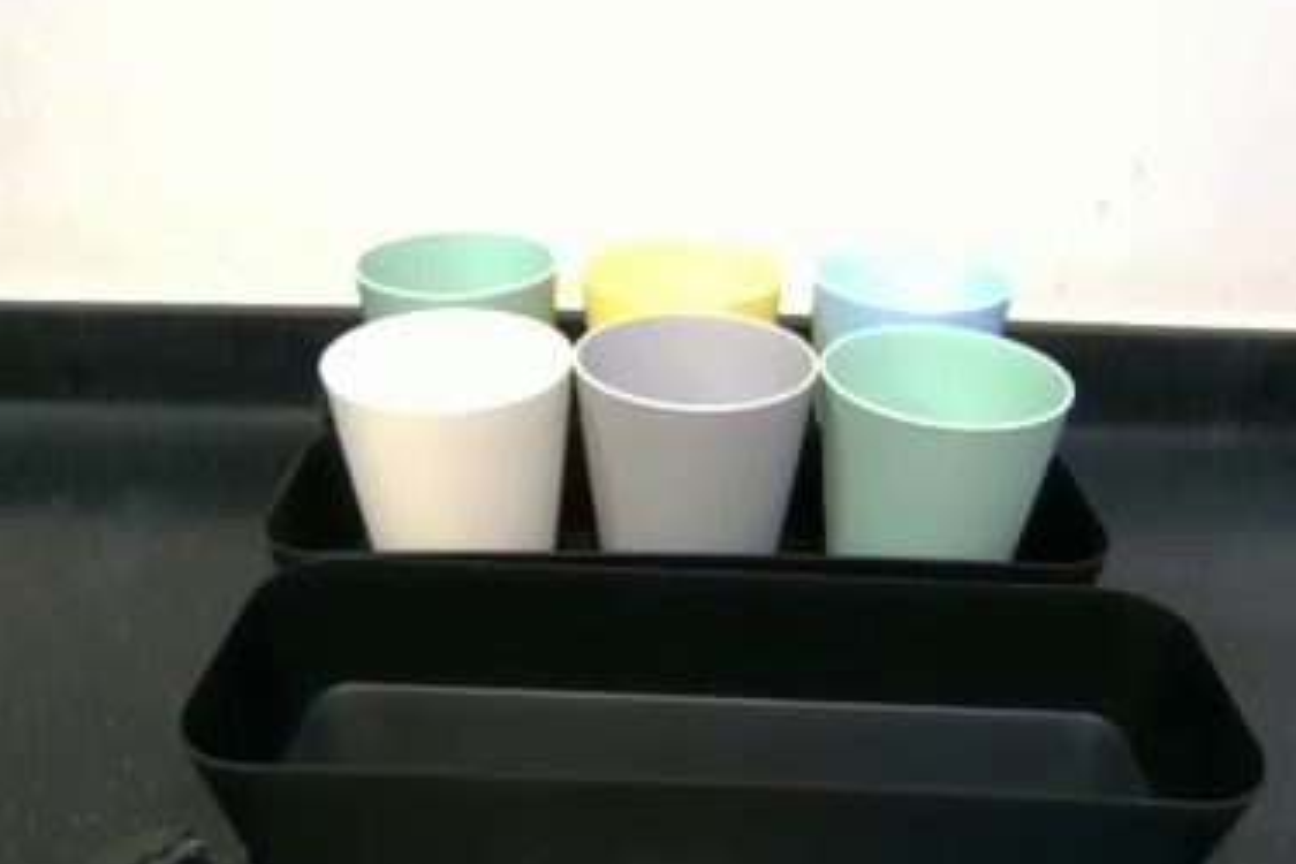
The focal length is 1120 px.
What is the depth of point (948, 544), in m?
0.343
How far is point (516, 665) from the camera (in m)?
0.345
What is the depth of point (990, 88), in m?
0.464
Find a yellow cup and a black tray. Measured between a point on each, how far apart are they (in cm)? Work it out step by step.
Yellow cup: at (651, 278), depth ≈ 41.9 cm
Black tray: at (544, 724), depth ≈ 33.8 cm
Offset across the image ≈ 15.9 cm
Depth offset = 41.9 − 33.8 = 8.1 cm
Distance = √(offset across the image² + depth offset²) = √(15.9² + 8.1²) = 17.8 cm
